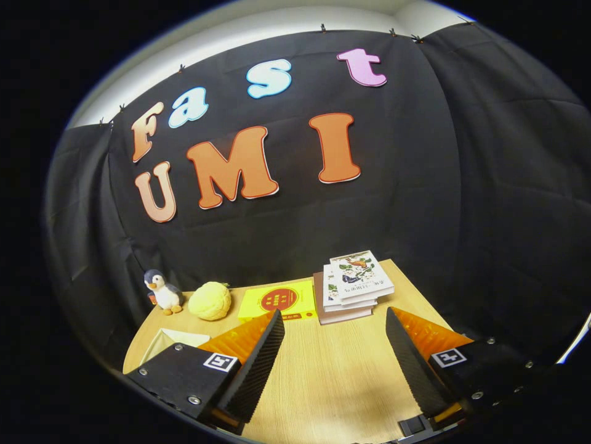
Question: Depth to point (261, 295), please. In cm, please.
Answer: ~65.1 cm

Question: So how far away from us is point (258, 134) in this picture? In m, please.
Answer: ~0.728 m

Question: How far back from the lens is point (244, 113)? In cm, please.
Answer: ~70.5 cm

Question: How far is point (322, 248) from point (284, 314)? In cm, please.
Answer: ~39.2 cm

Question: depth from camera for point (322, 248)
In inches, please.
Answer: ~33.3 in

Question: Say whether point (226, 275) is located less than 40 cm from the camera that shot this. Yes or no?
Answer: no

